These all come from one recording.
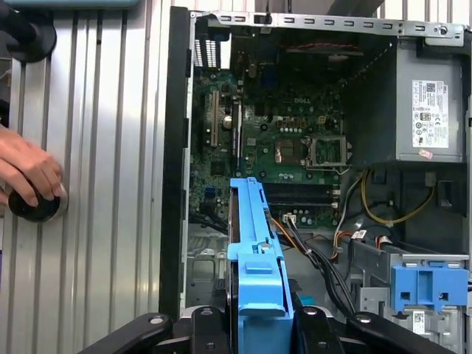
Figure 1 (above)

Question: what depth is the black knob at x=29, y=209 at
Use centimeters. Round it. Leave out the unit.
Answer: 41

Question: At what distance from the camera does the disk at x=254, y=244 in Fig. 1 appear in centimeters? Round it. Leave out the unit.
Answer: 16

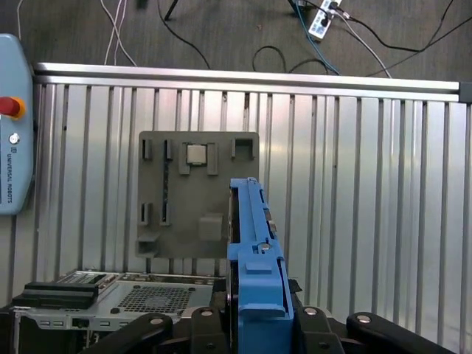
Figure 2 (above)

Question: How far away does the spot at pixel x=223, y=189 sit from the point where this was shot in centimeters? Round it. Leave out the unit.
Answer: 50

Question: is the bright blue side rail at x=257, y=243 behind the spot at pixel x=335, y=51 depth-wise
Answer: Nope

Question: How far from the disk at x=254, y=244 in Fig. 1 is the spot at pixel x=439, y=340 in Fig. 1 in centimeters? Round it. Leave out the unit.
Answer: 30

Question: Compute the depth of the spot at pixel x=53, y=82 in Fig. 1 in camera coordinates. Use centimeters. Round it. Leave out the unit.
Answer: 48

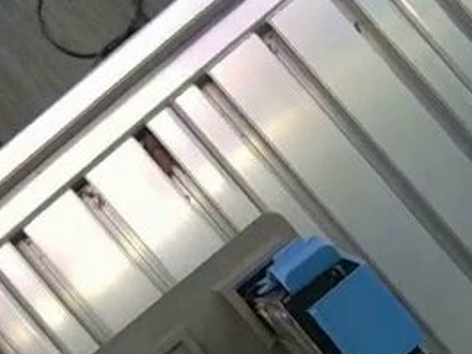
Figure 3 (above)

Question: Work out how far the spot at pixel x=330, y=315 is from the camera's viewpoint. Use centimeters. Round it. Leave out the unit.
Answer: 19

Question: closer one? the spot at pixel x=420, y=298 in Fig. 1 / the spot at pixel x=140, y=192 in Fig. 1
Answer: spot at pixel x=420, y=298 in Fig. 1

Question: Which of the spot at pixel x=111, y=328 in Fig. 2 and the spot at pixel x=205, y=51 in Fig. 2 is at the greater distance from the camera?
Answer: spot at pixel x=205, y=51 in Fig. 2

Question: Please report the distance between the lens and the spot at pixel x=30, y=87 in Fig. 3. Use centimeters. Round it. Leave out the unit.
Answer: 122

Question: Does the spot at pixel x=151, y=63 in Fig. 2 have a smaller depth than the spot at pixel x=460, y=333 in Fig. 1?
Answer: Nope

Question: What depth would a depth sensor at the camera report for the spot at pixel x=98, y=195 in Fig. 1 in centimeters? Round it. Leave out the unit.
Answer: 47

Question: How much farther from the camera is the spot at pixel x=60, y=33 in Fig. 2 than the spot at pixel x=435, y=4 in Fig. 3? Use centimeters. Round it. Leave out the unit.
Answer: 100

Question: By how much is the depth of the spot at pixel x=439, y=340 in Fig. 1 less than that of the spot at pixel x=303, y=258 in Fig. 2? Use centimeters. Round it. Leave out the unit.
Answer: 19

